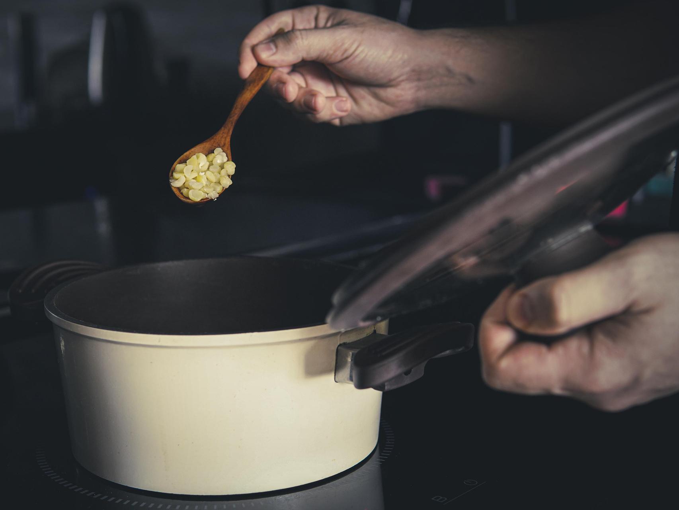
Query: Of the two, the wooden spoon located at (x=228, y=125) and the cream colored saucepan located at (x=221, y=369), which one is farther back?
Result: The wooden spoon is the farther one.
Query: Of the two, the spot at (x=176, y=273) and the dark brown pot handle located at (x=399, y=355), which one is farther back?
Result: The spot at (x=176, y=273) is the farther one.
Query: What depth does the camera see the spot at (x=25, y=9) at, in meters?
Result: Its depth is about 1.089 meters.
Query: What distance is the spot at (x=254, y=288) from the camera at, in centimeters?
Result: Its depth is about 81.7 centimeters.
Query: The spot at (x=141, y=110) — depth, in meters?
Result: Looks like 1.169 meters.
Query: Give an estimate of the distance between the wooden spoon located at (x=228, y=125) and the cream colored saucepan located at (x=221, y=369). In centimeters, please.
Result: My estimate is 23.4 centimeters.
